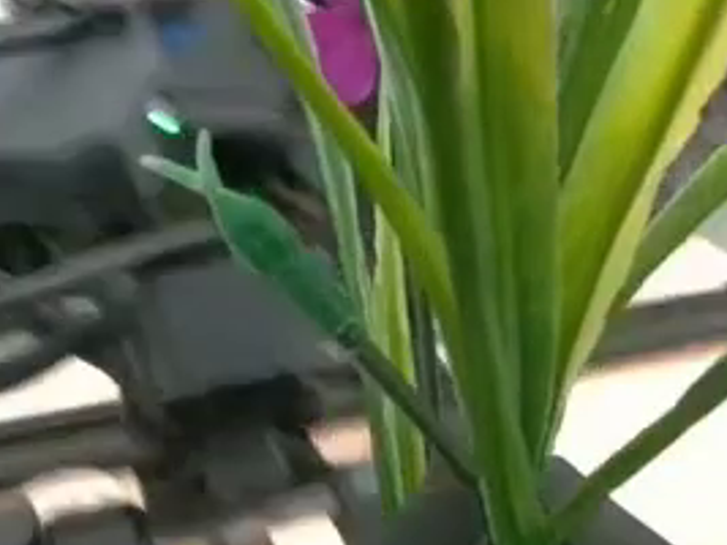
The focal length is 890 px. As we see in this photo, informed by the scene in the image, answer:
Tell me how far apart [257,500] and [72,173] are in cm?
11.3

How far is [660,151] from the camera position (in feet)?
0.272

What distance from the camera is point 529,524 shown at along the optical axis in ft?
0.283

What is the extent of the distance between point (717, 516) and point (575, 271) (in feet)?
1.678

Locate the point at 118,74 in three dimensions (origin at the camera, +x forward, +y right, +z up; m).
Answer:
(0.287, -0.076, 0.061)

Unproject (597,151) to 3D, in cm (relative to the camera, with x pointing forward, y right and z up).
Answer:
(8.4, 2.2, 1.1)

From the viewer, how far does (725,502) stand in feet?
1.767

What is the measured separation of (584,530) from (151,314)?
0.704 feet

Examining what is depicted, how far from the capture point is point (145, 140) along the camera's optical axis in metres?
0.274

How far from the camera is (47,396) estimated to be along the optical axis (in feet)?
2.259

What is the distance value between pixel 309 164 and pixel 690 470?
1.253 feet

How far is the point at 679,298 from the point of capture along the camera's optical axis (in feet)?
2.502

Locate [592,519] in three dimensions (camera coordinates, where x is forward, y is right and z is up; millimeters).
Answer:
(82, 22, -24)

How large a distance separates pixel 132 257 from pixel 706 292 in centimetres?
61.9

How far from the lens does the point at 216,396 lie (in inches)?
10.41

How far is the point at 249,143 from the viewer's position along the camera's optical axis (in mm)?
322

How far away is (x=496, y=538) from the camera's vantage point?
7.9 cm
